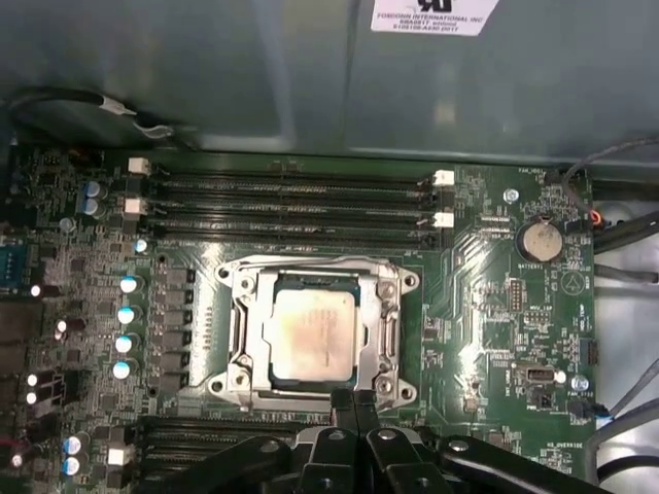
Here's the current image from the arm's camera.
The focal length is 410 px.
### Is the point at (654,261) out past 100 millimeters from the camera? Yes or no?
yes

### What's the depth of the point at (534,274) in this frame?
approximately 20.9 centimeters

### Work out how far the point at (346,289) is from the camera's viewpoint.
approximately 20.2 centimeters

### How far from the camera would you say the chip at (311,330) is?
approximately 19.6 centimeters

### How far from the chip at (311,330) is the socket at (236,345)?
approximately 3.8 centimeters

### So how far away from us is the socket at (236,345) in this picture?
approximately 20.1 centimeters

